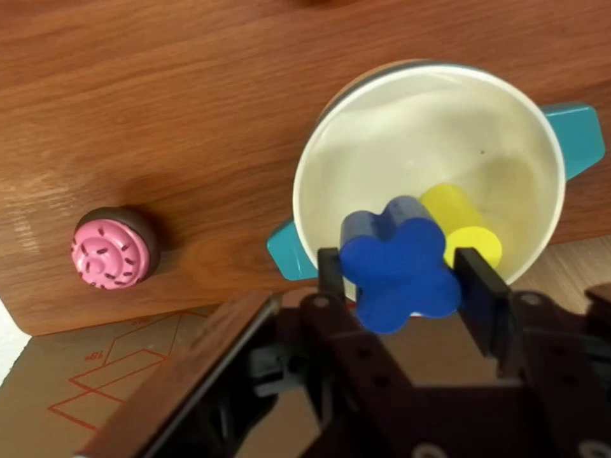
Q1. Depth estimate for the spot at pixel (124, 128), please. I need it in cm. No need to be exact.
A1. Approx. 27 cm

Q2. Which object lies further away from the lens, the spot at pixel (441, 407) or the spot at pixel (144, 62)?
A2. The spot at pixel (144, 62)

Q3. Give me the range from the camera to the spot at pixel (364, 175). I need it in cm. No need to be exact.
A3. Approx. 26 cm

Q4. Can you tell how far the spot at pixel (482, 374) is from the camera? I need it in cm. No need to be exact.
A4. Approx. 25 cm

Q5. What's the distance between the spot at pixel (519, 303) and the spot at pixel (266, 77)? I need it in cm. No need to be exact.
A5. Approx. 18 cm

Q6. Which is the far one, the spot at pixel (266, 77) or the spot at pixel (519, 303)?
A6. The spot at pixel (266, 77)

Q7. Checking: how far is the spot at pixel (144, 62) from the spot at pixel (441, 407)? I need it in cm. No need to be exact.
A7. Approx. 24 cm

